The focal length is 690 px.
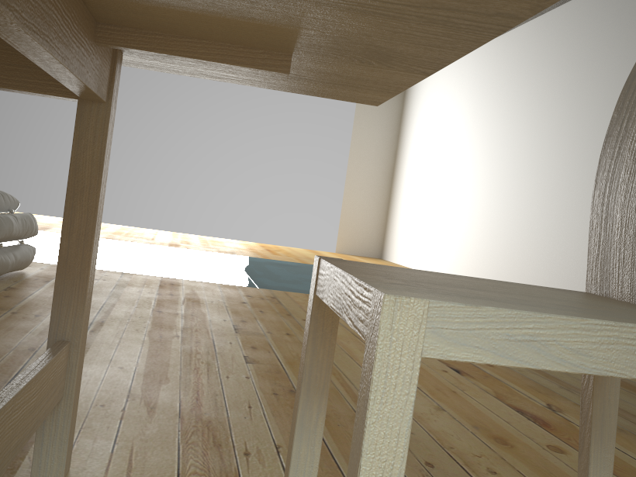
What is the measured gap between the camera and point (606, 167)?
98cm

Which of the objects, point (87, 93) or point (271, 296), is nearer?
point (87, 93)

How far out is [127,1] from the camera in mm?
825

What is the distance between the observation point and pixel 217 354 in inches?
87.9

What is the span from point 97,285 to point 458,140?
4958mm

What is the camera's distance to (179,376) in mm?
1889

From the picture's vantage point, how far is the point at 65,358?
3.60 feet

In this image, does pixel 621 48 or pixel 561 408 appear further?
pixel 621 48

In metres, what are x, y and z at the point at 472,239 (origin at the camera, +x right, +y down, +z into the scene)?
(1.50, 0.01, 6.73)

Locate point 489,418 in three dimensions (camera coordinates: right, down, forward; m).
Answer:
(0.48, 0.50, 1.93)

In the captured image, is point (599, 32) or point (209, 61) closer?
point (209, 61)

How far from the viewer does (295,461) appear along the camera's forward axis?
943 millimetres

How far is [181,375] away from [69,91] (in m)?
1.01

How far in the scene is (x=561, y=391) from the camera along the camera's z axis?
7.97 feet

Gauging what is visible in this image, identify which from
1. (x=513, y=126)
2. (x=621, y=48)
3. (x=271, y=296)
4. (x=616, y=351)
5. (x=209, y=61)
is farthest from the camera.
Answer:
(x=513, y=126)

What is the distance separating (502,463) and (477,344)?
108cm

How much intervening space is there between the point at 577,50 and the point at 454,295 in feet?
17.2

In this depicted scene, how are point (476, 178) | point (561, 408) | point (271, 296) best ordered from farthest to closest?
point (476, 178)
point (271, 296)
point (561, 408)

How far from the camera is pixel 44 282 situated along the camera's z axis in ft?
10.5

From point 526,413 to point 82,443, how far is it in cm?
130

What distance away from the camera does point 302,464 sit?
944 millimetres

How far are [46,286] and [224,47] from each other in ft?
8.02

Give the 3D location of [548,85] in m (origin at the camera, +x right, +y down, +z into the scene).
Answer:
(1.89, -1.25, 5.68)
